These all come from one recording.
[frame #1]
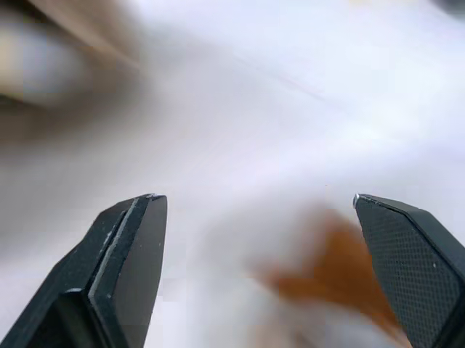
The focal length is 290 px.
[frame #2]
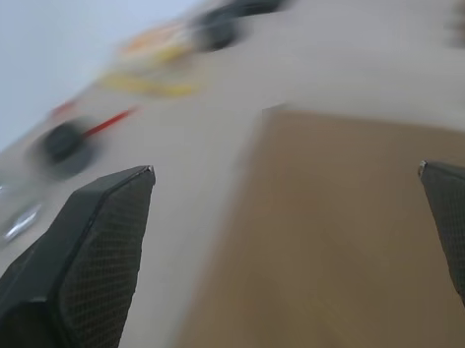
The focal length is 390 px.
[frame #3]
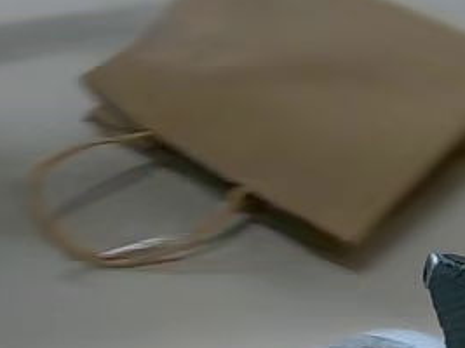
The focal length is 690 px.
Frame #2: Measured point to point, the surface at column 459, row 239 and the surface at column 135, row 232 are 0.071 m apart.
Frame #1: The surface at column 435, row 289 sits 0.063 m from the camera.
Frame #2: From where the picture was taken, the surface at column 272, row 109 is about 0.389 m away.
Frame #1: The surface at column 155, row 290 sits 0.081 m from the camera.
